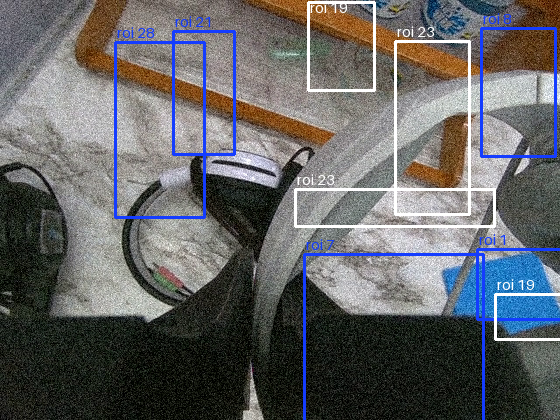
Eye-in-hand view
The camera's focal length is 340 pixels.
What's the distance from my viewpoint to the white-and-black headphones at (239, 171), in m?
0.322 metres

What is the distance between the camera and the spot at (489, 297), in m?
0.455 metres

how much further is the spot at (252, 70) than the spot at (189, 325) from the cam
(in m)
0.387 metres

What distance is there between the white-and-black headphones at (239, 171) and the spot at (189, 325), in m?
0.262 metres

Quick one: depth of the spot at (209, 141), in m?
0.428 metres

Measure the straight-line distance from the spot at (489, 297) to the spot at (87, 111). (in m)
0.562 metres

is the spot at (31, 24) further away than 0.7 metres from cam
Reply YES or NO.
NO

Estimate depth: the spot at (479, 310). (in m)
0.447 metres

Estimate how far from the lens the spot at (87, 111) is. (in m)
0.404 metres

